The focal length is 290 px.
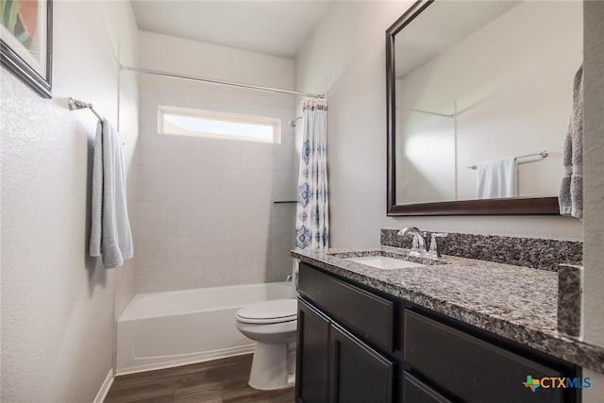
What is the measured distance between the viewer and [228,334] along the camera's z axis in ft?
7.34

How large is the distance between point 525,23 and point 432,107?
461mm

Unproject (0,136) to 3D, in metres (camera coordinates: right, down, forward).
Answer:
(-0.78, -0.17, 0.76)

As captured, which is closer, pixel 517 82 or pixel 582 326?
pixel 582 326

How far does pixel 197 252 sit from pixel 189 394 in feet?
4.16

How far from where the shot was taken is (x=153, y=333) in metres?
2.06

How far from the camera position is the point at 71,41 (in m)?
1.22

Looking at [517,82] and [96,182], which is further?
[96,182]

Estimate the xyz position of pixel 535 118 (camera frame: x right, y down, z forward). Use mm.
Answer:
(820, -292, 1027)

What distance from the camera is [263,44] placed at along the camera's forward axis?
285 centimetres

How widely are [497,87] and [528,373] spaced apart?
1075mm

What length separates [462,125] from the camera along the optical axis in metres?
1.30

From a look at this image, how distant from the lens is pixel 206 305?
2711 mm

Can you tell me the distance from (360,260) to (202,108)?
7.34ft

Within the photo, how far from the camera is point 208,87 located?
283cm

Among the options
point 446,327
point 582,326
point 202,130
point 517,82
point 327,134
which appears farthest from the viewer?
point 202,130

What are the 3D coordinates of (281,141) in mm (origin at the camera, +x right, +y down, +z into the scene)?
(-215, -639, 3096)

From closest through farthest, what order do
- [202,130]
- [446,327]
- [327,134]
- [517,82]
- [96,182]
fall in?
1. [446,327]
2. [517,82]
3. [96,182]
4. [327,134]
5. [202,130]

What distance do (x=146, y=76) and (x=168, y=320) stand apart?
2.11 metres

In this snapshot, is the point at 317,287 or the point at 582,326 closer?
the point at 582,326

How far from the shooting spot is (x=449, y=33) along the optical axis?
1.37m

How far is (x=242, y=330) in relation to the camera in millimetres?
1828

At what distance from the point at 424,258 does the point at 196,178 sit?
2219 millimetres
